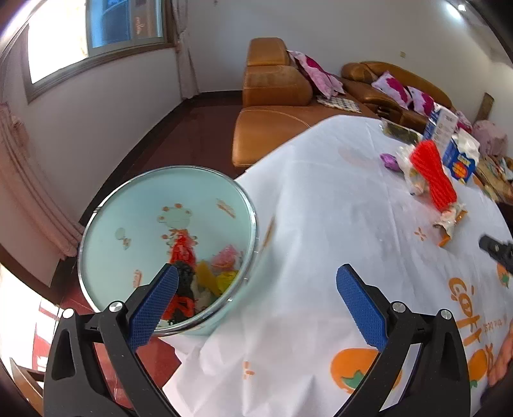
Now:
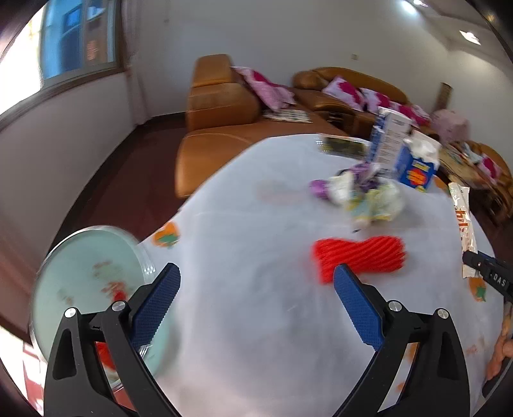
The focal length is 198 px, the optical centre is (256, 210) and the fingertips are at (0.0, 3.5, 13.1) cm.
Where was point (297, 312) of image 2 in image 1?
[384, 245]
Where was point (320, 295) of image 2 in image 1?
[399, 236]
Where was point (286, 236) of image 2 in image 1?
[368, 188]
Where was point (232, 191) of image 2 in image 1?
[320, 149]
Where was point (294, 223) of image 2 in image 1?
[371, 181]
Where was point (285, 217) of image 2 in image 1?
[364, 176]
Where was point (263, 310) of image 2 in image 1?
[360, 238]
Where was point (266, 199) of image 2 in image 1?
[347, 160]
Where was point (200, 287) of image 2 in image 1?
[305, 215]
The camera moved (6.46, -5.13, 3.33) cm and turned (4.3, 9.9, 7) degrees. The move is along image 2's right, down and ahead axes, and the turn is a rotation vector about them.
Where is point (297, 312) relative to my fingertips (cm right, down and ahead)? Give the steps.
Match in image 1: (384, 245)
Lens distortion: too large to triangulate
Depth by eye ≈ 14.6 cm
Right of the camera ≈ 3.3 cm
Down from the camera ≈ 8.4 cm
Offset = (right, down, depth) - fingertips = (3.3, 8.4, 14.6) - (0.0, 3.5, 13.1) = (3.3, 4.9, 1.5) cm
Between the fingers? no
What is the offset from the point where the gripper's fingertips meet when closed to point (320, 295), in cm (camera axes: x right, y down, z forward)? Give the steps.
Match in image 1: (399, 236)
Lens distortion: too large to triangulate
Depth by eye ≈ 16.1 cm
Right of the camera ≈ 5.8 cm
Down from the camera ≈ 7.6 cm
Offset = (right, down, depth) - fingertips = (5.8, 7.6, 16.1) - (0.0, 3.5, 13.1) = (5.8, 4.1, 3.0) cm
Between the fingers? no
